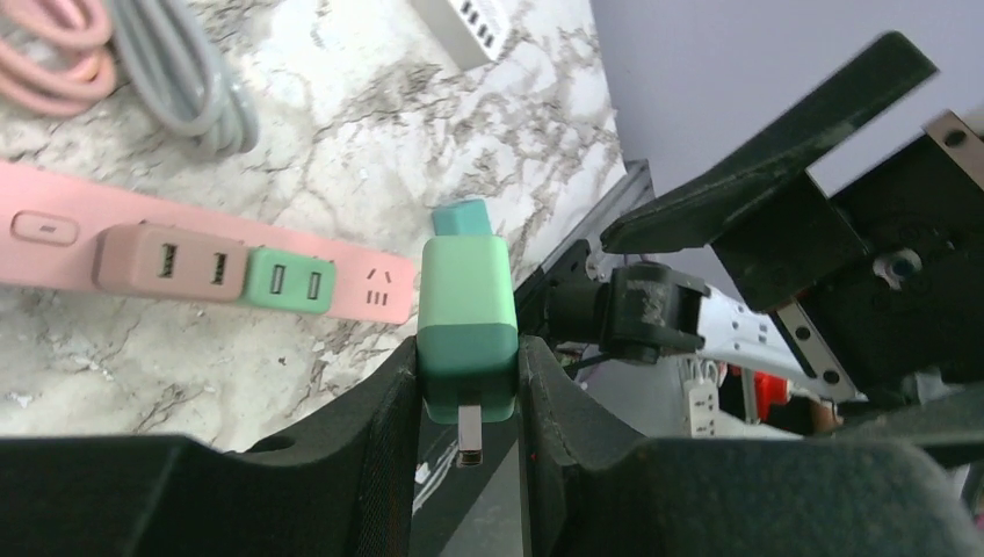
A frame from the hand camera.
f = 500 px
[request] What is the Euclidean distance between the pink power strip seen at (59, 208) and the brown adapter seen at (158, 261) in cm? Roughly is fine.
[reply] Roughly 5 centimetres.
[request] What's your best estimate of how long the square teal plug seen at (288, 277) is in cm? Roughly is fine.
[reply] I'd guess 4 centimetres.
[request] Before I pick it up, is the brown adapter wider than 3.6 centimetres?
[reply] no
